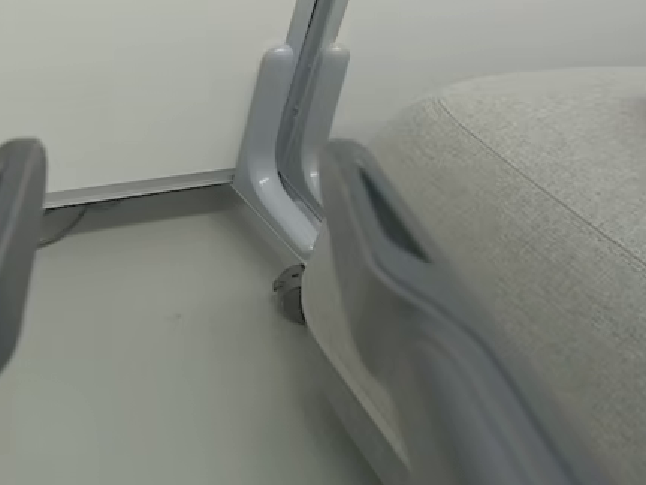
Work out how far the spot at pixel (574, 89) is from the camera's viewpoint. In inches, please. ~22.0 in
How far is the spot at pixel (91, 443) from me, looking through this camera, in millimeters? ~628 mm
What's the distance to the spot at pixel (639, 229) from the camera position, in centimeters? ~43.7 cm
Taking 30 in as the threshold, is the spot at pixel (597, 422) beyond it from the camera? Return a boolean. false
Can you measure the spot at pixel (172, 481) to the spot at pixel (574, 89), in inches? ~17.4 in
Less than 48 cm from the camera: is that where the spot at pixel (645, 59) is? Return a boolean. false
